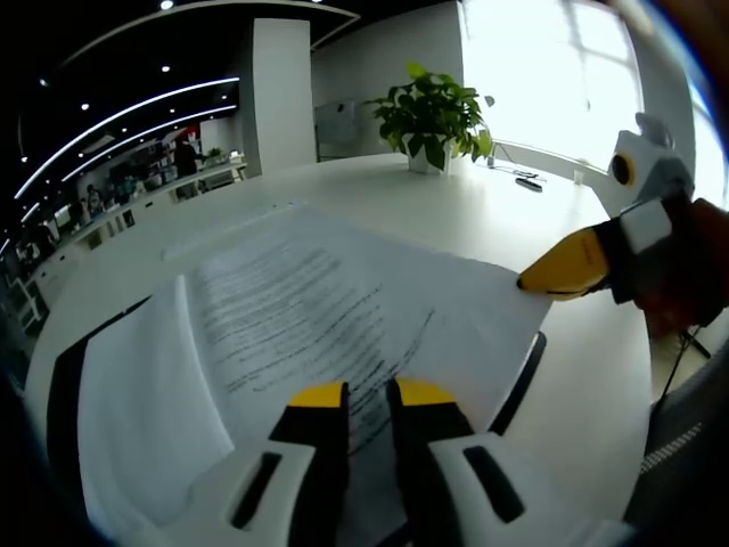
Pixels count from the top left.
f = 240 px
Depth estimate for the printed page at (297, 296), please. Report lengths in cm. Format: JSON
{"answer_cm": 18.7}
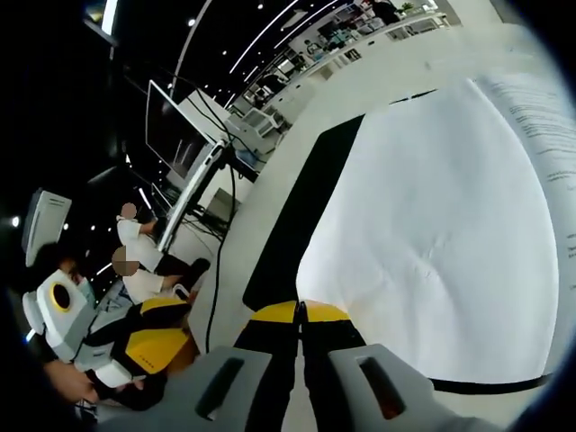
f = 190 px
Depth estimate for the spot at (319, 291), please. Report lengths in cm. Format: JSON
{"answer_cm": 14.4}
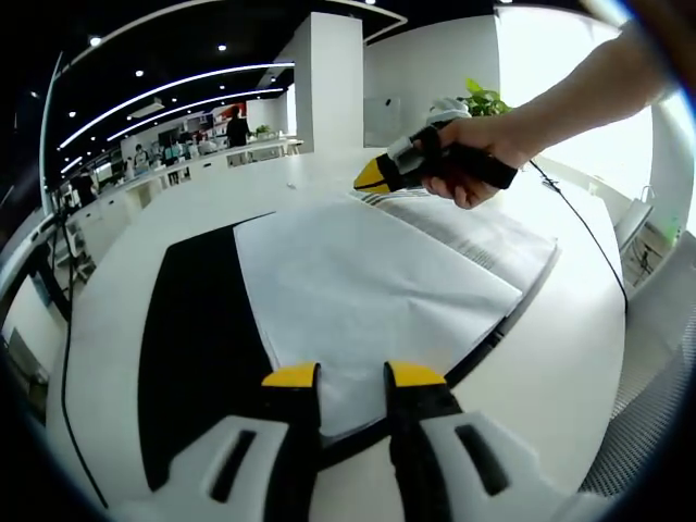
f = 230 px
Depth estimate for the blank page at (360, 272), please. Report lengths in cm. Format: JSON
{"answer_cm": 19.5}
